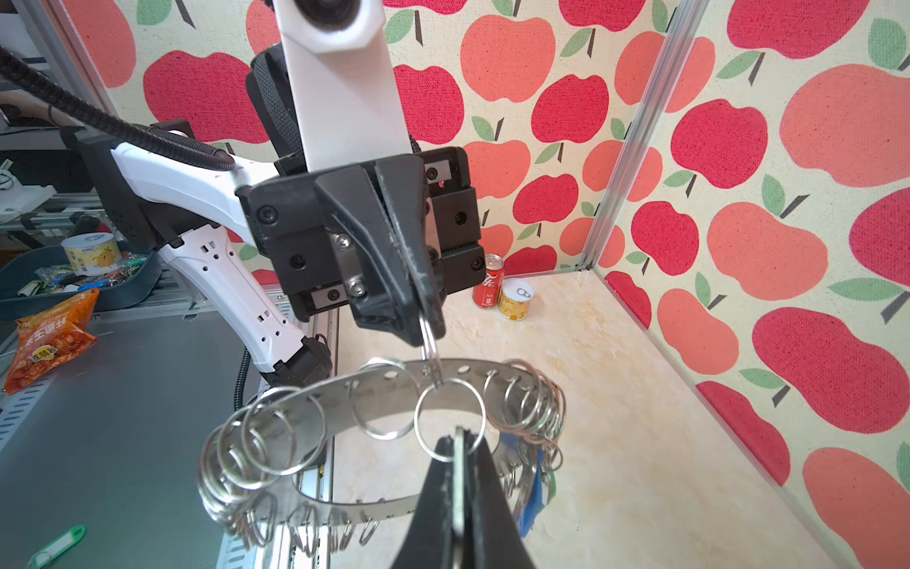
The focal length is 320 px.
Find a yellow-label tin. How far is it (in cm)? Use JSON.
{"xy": [91, 254], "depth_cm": 65.2}
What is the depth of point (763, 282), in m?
0.566
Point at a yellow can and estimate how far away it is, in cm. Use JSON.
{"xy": [515, 297], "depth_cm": 73.4}
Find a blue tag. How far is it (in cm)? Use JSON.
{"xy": [534, 505], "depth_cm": 12.1}
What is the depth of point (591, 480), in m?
0.517
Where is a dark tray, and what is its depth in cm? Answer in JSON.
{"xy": [131, 292], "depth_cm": 66.8}
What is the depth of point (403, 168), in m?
0.130
